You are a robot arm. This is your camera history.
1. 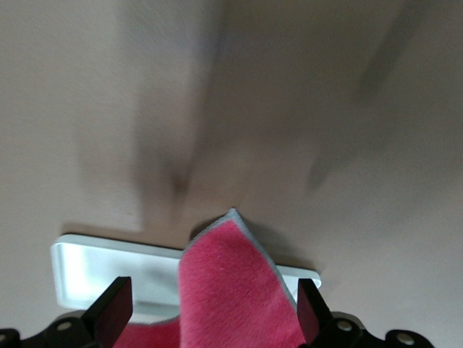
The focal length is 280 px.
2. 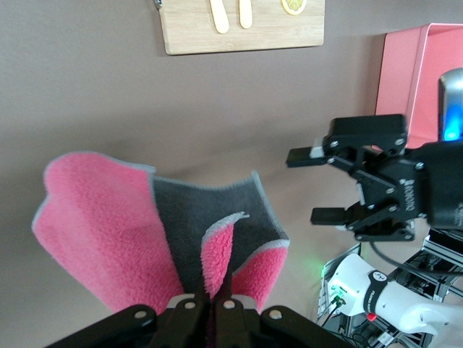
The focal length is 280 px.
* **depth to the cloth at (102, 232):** 0.185 m
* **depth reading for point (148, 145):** 0.450 m
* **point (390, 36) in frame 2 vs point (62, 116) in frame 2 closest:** point (62, 116) in frame 2
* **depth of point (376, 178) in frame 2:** 0.325 m
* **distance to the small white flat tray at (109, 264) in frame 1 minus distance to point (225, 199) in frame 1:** 0.041 m
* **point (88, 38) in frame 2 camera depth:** 0.363 m
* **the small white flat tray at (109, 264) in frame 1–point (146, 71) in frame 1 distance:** 0.182 m
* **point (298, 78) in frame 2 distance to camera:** 0.591 m
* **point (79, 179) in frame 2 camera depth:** 0.202 m
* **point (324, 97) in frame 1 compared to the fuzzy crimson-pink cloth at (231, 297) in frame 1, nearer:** point (324, 97) in frame 1
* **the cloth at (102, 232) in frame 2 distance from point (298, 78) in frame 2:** 0.524 m
